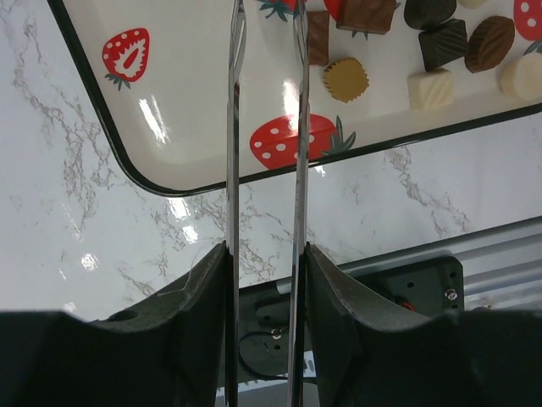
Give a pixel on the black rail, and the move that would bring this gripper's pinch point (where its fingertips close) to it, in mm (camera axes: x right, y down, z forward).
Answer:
(434,278), offset (159, 50, 164)

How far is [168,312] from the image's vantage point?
0.240ft

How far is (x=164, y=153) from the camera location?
26.2 cm

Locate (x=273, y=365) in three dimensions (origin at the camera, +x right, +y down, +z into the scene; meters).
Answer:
(0.004, 0.163, 0.336)

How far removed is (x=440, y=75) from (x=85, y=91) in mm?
259

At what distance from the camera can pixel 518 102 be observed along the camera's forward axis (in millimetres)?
245

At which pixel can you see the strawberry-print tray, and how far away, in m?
(196,102), 0.248 m

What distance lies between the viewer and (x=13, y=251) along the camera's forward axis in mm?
299

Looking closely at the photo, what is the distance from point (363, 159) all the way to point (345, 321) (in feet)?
0.729

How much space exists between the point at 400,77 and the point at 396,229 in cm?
13.0

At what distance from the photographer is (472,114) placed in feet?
0.820

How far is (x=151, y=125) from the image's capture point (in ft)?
0.832

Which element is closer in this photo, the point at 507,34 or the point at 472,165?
the point at 507,34

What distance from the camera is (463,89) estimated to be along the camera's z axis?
0.247 meters

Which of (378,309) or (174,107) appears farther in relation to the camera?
(174,107)

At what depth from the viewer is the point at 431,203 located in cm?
29.0

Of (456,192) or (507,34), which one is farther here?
(456,192)

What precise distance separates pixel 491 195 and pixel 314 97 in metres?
0.182

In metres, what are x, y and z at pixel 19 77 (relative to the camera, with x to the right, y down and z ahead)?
(-0.184, -0.093, 0.241)
